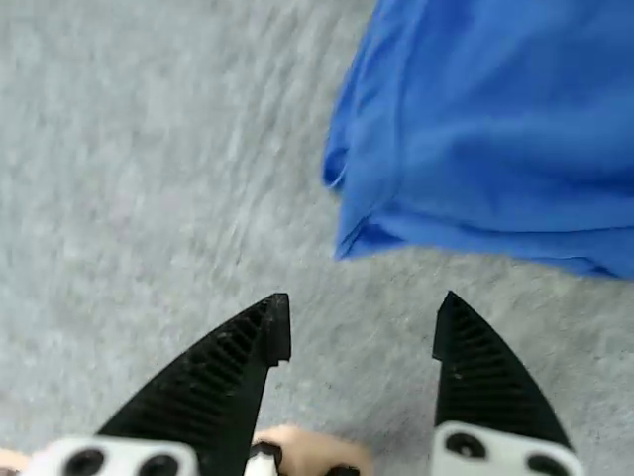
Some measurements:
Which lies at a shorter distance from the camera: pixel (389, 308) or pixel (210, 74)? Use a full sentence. When pixel (389, 308) and pixel (210, 74) are compared by distance to the camera, the closer is pixel (210, 74).
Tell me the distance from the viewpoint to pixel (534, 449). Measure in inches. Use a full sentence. From the viewpoint of this photo, pixel (534, 449) is 2.9 in away.
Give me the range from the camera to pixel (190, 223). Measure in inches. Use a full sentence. From the look of it, pixel (190, 223) is 8.3 in from the camera.
